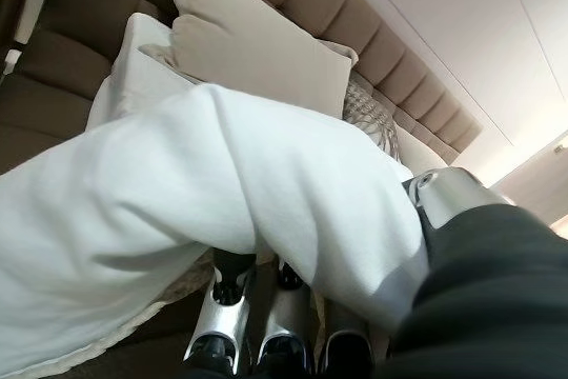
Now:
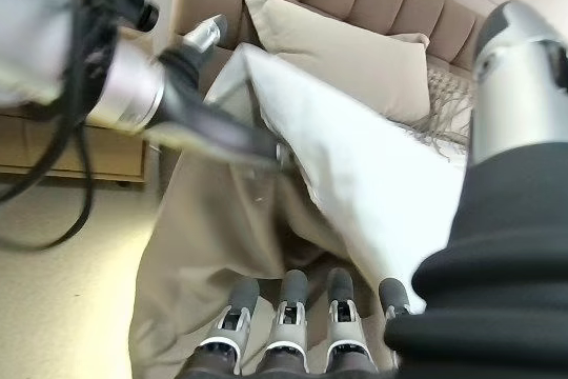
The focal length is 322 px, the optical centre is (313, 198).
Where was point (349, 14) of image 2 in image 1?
[283, 2]
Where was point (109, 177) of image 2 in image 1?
out of view
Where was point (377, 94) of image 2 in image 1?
[288, 93]
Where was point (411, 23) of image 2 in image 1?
[344, 35]
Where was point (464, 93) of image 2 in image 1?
[376, 118]
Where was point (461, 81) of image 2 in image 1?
[377, 107]
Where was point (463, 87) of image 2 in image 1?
[377, 113]
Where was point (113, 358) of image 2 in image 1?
out of view
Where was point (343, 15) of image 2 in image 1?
[276, 1]
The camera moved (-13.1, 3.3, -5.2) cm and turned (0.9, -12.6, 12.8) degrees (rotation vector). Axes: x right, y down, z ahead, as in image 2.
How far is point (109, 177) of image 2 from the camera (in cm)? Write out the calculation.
In image 1: out of view, so can't triangulate
Depth by eye ≈ 97.1 cm
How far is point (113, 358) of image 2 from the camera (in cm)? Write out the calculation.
In image 1: out of view, so can't triangulate
Depth by eye ≈ 63.7 cm
